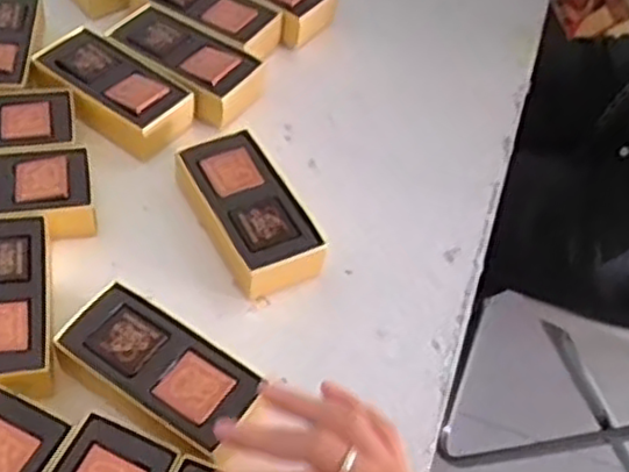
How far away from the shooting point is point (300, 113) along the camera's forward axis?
63.0 centimetres

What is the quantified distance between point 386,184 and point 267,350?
0.18 meters

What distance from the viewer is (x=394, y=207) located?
585 millimetres

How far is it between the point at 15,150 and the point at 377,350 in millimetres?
272

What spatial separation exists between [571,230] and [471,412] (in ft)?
1.77

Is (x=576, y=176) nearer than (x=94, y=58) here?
No

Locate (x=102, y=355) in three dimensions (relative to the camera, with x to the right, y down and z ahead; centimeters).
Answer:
(-11.7, 6.6, 43.4)

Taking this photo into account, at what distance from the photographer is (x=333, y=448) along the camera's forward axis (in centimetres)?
37.4

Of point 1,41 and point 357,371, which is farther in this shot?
point 1,41

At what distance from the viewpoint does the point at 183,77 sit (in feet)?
1.94

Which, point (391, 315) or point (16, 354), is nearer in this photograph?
point (16, 354)

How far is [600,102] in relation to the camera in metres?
1.02

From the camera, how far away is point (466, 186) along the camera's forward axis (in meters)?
0.60

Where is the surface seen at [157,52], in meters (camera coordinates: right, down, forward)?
(-0.119, -0.139, 0.607)

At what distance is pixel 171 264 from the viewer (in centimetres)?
52.4

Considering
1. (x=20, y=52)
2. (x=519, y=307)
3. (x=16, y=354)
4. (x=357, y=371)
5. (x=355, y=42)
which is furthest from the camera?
(x=519, y=307)

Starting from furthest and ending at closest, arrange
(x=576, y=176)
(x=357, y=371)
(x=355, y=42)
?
(x=576, y=176) → (x=355, y=42) → (x=357, y=371)

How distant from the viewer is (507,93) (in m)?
0.68

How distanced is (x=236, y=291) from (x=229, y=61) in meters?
0.20

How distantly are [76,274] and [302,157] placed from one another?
0.633 feet

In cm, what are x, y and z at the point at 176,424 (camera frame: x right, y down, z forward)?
(-7.3, 9.9, 41.4)

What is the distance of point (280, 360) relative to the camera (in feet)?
1.60

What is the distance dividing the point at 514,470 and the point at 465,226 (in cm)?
79.0
